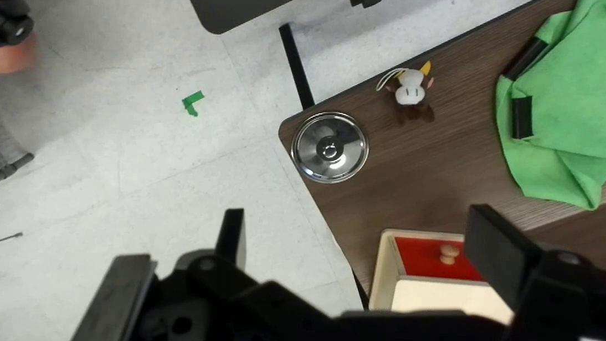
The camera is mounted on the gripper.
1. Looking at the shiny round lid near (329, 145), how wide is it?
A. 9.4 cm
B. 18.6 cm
A.
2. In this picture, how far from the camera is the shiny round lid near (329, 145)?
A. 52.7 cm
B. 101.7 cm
A.
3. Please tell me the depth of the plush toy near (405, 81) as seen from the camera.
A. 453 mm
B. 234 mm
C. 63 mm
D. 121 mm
A.
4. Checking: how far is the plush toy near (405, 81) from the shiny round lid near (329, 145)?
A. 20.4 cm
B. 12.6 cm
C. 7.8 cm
B.
